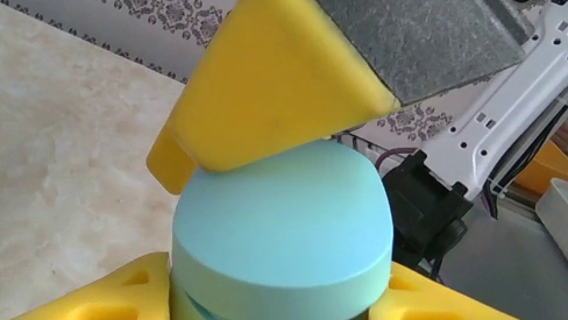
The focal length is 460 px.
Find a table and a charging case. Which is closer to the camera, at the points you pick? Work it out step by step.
Table: pixel (7, 105), depth ≈ 49.8 cm
Charging case: pixel (279, 221), depth ≈ 8.1 cm
Comparison: 8.1 < 49.8
Closer to the camera: charging case
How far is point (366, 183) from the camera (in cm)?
8.9
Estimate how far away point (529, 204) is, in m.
0.86
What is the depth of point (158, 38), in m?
0.75
